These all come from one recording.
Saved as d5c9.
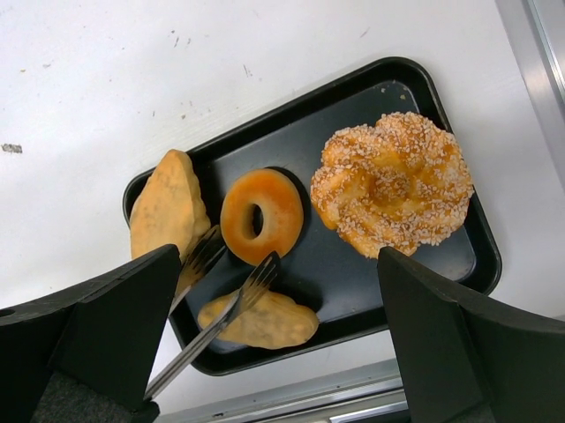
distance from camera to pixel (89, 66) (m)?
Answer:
0.394 metres
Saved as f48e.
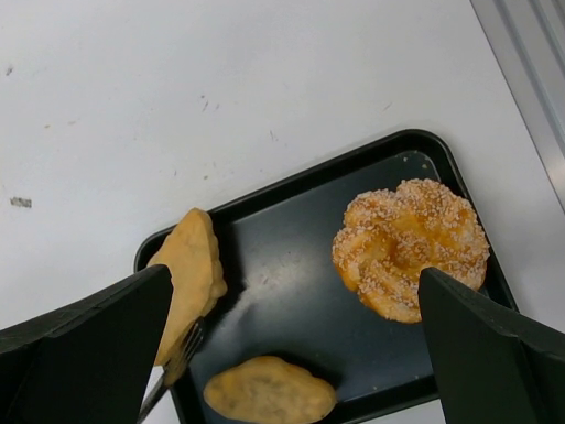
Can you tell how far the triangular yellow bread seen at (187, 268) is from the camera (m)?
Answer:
0.418 metres
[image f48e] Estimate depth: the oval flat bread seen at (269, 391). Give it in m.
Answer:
0.396 metres
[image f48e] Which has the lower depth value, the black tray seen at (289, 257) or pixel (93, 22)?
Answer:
the black tray seen at (289, 257)
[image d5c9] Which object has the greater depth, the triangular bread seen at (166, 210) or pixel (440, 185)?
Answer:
the triangular bread seen at (166, 210)
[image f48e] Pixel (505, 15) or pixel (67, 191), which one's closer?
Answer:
pixel (505, 15)
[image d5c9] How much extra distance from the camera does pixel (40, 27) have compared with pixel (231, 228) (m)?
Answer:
0.056 metres
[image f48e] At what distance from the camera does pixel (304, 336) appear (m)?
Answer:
0.429 metres
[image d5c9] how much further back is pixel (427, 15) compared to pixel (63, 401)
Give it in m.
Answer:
0.237 metres
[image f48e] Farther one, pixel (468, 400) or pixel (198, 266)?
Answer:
pixel (198, 266)
